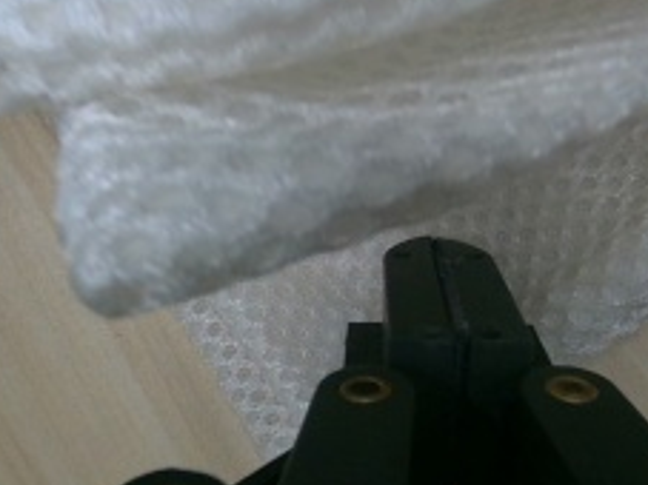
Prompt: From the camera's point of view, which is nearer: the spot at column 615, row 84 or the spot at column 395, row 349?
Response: The spot at column 395, row 349

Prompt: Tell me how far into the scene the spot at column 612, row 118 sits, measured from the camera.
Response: 9.2 centimetres

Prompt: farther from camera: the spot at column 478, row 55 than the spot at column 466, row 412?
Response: Yes

